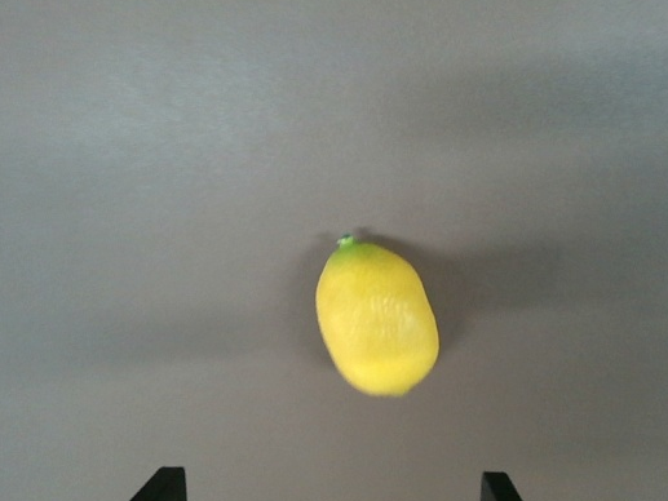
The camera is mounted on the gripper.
What would you say the width of the lemon is in centimeters? Just the number. 5.8
Whats the length of the lemon
(Unit: centimeters) Just the number. 9.1
Could you estimate how far the lemon is from the camera in centimeters? Just the number. 25.4
